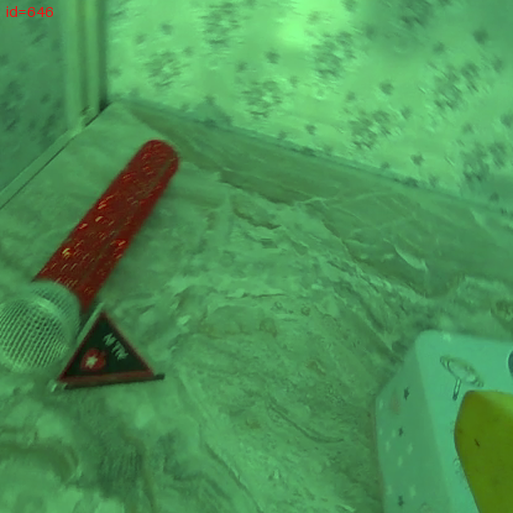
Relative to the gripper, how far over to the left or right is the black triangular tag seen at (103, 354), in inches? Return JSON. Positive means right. {"right_in": -2.6}
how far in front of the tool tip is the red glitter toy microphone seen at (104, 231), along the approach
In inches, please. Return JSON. {"answer_in": 9.6}
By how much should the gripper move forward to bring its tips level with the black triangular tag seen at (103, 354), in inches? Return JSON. {"answer_in": 6.9}
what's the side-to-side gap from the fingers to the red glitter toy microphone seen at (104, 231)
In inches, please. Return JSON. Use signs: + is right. {"right_in": -2.9}
